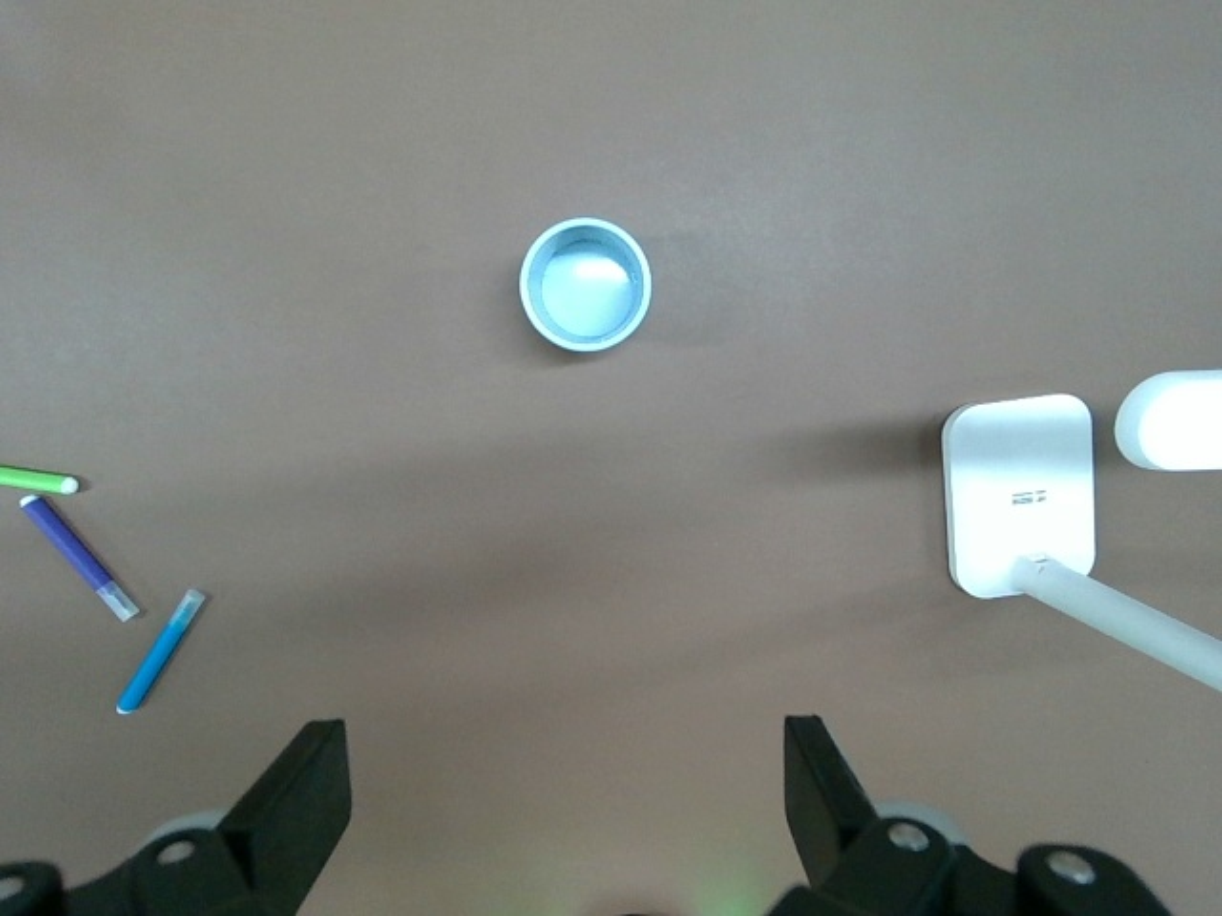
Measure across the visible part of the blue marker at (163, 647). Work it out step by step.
True span ≈ 13.1 cm
Edge pixels: (123, 712), (199, 591)
Span in the image = √((199 − 123)² + (712 − 591)²) = 143 px
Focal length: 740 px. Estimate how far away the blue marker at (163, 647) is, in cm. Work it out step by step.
Distance from the camera = focal length × true span ÷ span in the image = 740 × 13.1 ÷ 143 = 67.8 cm
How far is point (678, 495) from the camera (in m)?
0.629
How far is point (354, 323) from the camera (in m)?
0.605
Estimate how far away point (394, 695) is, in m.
0.662
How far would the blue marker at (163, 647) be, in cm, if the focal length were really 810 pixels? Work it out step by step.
Distance from the camera = focal length × true span ÷ span in the image = 810 × 13.1 ÷ 143 = 74.2 cm
